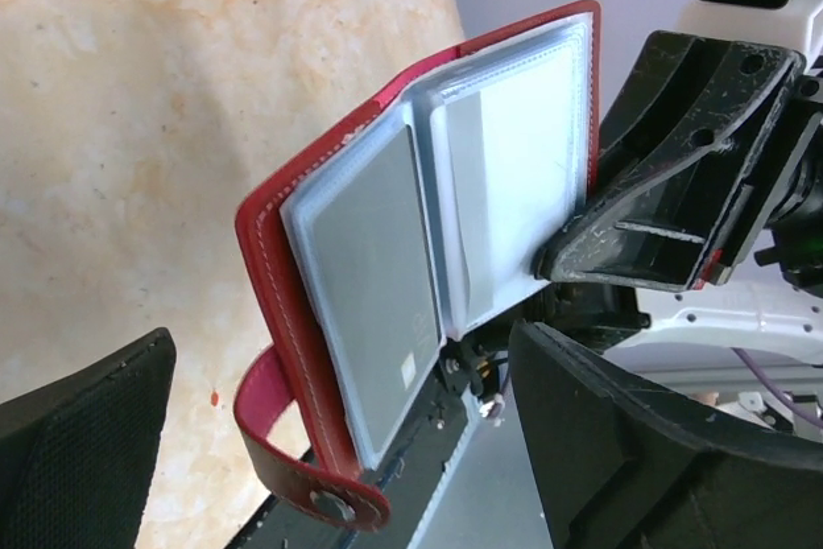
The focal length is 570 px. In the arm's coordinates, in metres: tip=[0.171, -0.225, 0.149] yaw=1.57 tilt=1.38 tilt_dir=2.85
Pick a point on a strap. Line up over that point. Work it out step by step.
Strap: pixel (340, 491)
Where the gripper would land: (349, 336)
Error right in the picture ≈ -0.008 m
Error up in the picture ≈ -0.037 m
Picture right, in the arm's axes = (cos(yaw), sin(yaw)) = (cos(1.57), sin(1.57)) = (0.001, 1.000)
Picture up, in the arm's axes = (-sin(yaw), cos(yaw)) = (-1.000, 0.001)
Move = error right · picture right + error up · picture up = -0.008 · (0.001, 1.000) + (-0.037) · (-1.000, 0.001) = (0.037, -0.008) m
New position = tip + move = (0.171, -0.225) + (0.037, -0.008) = (0.208, -0.233) m
Distance to move = √(0.037² + (-0.008)²) = 0.038 m
Lined up before the move (within 0.02 m)? 0.038 ≥ 0.02, so no
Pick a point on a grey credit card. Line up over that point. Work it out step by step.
Grey credit card: pixel (375, 275)
Where the gripper would land: (349, 336)
Error right in the picture ≈ 0.003 m
Error up in the picture ≈ 0.017 m
Picture right, in the arm's axes = (cos(yaw), sin(yaw)) = (cos(1.57), sin(1.57)) = (0.001, 1.000)
Picture up, in the arm's axes = (-sin(yaw), cos(yaw)) = (-1.000, 0.001)
Move = error right · picture right + error up · picture up = 0.003 · (0.001, 1.000) + 0.017 · (-1.000, 0.001) = (-0.017, 0.003) m
New position = tip + move = (0.171, -0.225) + (-0.017, 0.003) = (0.154, -0.222) m
Distance to move = √((-0.017)² + 0.003²) = 0.017 m
Lined up before the move (within 0.02 m)? 0.017 < 0.02, so yes
